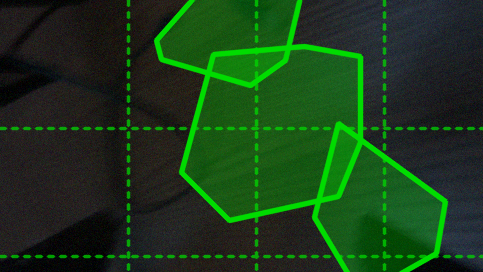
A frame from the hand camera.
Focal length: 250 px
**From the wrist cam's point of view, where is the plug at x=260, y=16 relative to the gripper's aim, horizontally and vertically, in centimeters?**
You'd go 1.4 cm to the right and 7.6 cm up.

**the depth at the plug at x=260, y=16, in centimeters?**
I'd estimate 16.9 cm.

